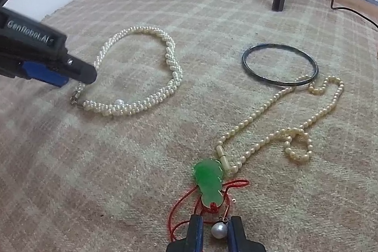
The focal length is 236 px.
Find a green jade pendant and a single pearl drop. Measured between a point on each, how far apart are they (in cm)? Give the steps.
Green jade pendant: pixel (208, 179), depth: about 13.5 cm
Single pearl drop: pixel (219, 231), depth: about 11.9 cm
Offset across the image: about 2.6 cm
Depth offset = 13.5 - 11.9 = 1.6 cm
Straight-line distance = sqrt(offset across the image^2 + depth offset^2) = sqrt(2.6^2 + 1.6^2) = 3.1 cm
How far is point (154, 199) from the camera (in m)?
0.13
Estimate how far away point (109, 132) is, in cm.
16.2
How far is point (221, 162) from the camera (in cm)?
14.3
